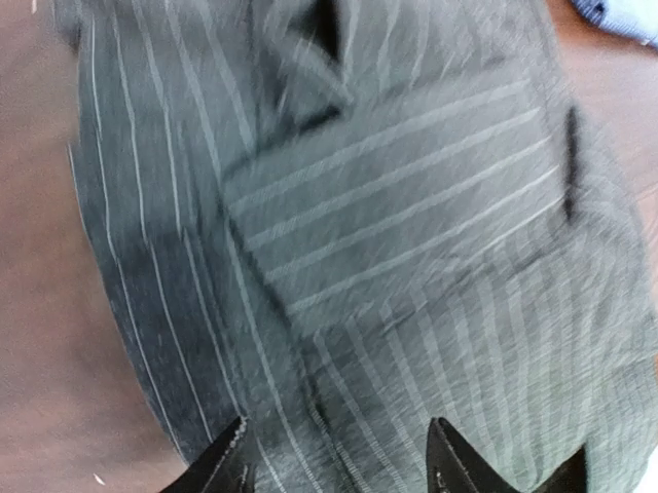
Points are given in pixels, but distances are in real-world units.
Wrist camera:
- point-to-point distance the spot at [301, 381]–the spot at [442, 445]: 5.5 cm.
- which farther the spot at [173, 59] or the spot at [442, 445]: The spot at [173, 59].
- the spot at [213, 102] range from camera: 10.7 cm.
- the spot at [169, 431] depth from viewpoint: 10.1 cm.
